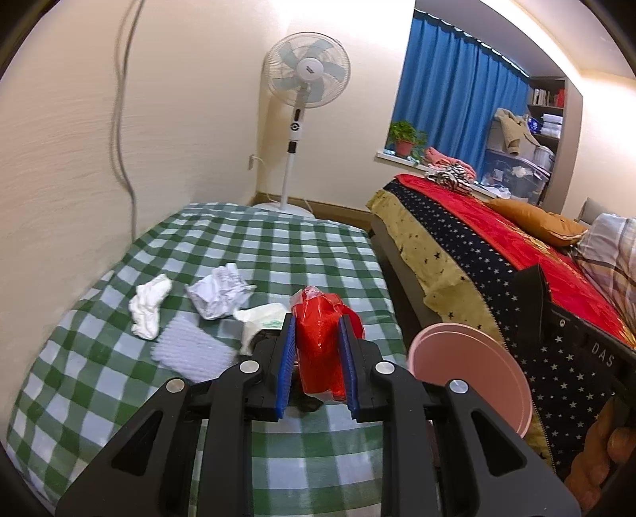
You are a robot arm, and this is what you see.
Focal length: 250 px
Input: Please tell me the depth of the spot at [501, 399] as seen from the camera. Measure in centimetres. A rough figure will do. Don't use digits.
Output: Twenty-nine centimetres
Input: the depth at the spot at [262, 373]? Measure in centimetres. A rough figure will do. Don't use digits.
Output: Seven centimetres
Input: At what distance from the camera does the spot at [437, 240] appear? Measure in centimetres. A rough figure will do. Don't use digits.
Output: Sixty-five centimetres
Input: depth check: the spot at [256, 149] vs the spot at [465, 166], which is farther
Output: The spot at [465, 166]
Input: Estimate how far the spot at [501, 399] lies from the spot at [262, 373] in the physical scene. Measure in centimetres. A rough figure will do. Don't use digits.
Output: Forty-six centimetres
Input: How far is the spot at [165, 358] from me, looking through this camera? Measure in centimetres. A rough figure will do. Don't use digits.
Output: Twenty-one centimetres
